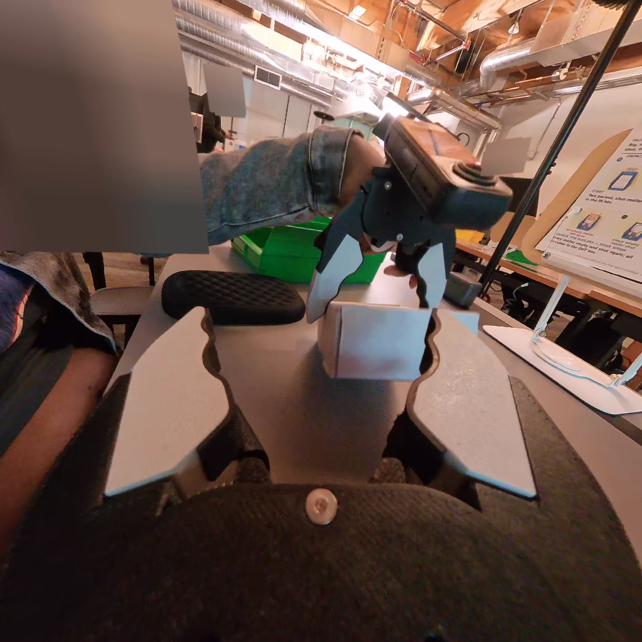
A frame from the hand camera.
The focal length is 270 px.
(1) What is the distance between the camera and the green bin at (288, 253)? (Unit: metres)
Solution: 0.454
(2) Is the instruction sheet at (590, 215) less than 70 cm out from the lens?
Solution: Yes
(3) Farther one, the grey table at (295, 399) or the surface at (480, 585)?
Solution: grey table at (295, 399)
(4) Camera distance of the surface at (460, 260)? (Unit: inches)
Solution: 85.2
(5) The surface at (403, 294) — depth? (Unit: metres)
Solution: 0.599
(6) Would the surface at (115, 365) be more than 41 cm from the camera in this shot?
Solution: No
